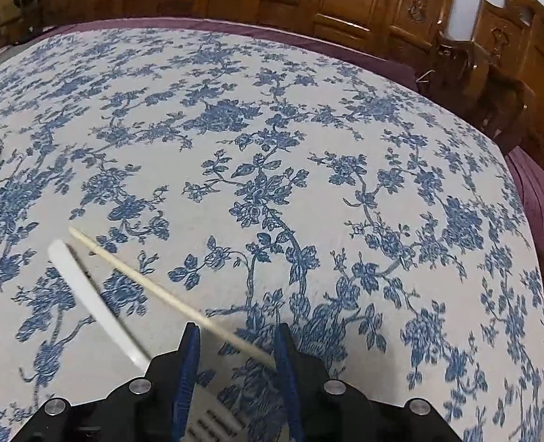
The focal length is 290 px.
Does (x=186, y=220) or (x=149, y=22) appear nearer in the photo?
(x=186, y=220)

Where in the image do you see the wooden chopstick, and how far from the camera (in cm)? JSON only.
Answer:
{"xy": [164, 297], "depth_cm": 13.4}

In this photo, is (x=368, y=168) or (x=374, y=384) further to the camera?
(x=368, y=168)

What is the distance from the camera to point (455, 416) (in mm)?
114

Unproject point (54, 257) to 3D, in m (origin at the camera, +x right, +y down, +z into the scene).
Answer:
(-0.127, 0.017, 0.132)

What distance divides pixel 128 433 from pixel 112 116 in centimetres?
26.5

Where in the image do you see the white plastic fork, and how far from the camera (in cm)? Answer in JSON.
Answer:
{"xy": [89, 293], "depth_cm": 12.4}

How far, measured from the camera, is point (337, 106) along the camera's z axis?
0.292 metres

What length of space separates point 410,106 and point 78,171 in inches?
15.63

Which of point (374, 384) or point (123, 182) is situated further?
point (123, 182)

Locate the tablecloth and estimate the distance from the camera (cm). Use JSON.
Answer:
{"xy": [285, 144], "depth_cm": 22.9}

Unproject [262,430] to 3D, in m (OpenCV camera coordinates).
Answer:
(-0.001, 0.092, 0.103)

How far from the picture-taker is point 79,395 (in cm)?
9.4

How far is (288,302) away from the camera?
5.72 inches

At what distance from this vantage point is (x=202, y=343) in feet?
0.406

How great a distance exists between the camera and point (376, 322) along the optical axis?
14.6 centimetres

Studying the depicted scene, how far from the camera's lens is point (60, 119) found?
22.6 cm

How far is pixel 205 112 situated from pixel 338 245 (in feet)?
0.548

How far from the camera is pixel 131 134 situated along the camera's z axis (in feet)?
0.700

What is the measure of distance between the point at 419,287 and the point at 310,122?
0.172 m
